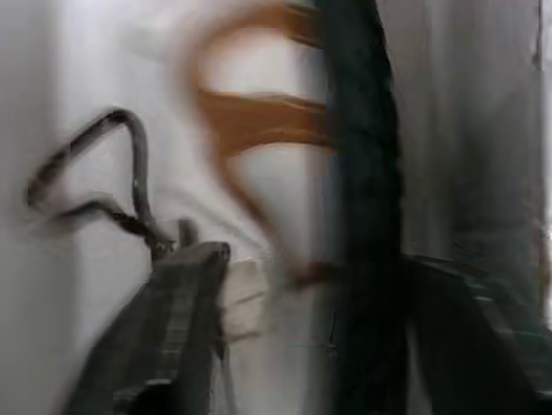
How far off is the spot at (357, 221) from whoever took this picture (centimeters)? 10.1 centimeters
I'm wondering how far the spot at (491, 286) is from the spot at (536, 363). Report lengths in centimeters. 1.5 centimeters
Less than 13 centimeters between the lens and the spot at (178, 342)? yes
